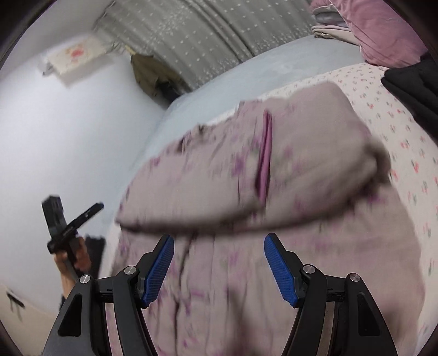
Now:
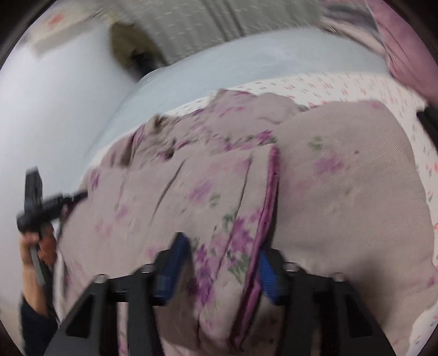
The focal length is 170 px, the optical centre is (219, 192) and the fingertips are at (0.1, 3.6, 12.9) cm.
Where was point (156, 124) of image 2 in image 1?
[200, 129]
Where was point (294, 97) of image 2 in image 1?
[287, 96]
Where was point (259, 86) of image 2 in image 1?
[268, 95]
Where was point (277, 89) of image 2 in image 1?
[279, 95]
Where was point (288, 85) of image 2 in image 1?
[287, 91]
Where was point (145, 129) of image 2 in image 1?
[191, 133]
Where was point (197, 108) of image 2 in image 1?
[227, 117]
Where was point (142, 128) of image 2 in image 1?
[189, 133]
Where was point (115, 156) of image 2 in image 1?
[170, 150]
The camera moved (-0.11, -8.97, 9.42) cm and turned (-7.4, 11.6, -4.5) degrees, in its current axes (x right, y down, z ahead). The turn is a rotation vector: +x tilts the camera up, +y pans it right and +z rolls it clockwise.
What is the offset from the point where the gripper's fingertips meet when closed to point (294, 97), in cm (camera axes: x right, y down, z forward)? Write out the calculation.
Match in image 1: (287, 96)
Lens distortion: too large to triangulate
Depth ≈ 19.1 cm
Right of the camera ≈ 10.3 cm
Down from the camera ≈ -13.2 cm
From the fingertips = (right, down, depth) − fingertips = (10.3, -13.2, 19.1) − (0.1, 3.6, 12.9) = (10.2, -16.8, 6.2) cm
Would closing now pinch that exact spot? no
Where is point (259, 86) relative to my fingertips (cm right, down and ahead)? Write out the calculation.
Match in image 1: (268, 95)
Lens distortion: too large to triangulate
Depth ≈ 23.9 cm
Right of the camera ≈ 6.7 cm
Down from the camera ≈ -17.8 cm
From the fingertips = (right, down, depth) − fingertips = (6.7, -17.8, 23.9) − (0.1, 3.6, 12.9) = (6.6, -21.4, 11.0) cm
Would closing now pinch that exact spot? no
